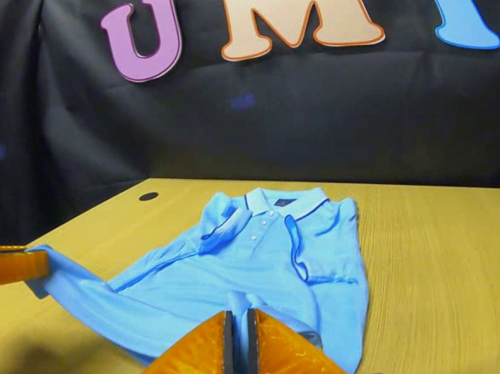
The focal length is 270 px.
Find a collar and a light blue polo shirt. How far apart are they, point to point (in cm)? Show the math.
Collar: at (309, 198), depth: about 54.0 cm
Light blue polo shirt: at (267, 256), depth: about 38.0 cm
Offset in the image plane: about 13.5 cm
Depth offset = 54.0 - 38.0 = 16.0 cm
Distance = sqrt(offset in the image plane^2 + depth offset^2) = sqrt(13.5^2 + 16.0^2) = 20.9 cm
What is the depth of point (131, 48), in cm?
59.1
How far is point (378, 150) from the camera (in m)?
0.547
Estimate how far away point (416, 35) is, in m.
0.381
